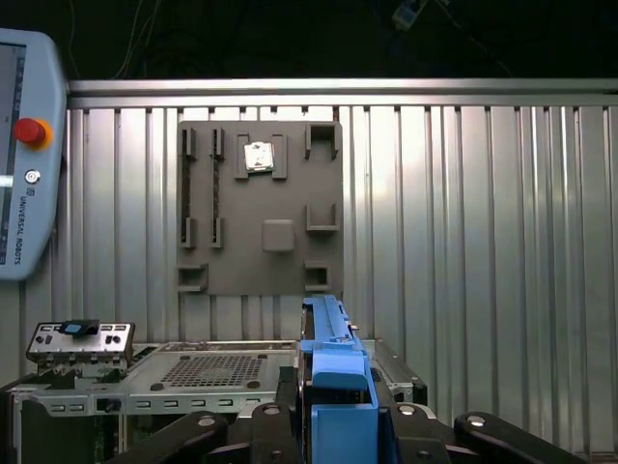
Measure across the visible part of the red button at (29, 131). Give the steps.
Real span ≈ 3.0 cm
Endpoints: (29, 118), (29, 144)
Span in pixels = 144 - 118 = 26 px
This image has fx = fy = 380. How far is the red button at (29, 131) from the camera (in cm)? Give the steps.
Depth = focal length · real span / span in pixels = 380 · 3.0 / 26 = 43.8 cm
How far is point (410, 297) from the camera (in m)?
0.490
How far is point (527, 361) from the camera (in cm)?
49.2
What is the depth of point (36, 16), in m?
1.329
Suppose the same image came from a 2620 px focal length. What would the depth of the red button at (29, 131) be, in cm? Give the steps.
Depth = focal length · real span / span in pixels = 2620 · 3.0 / 26 = 302.3 cm
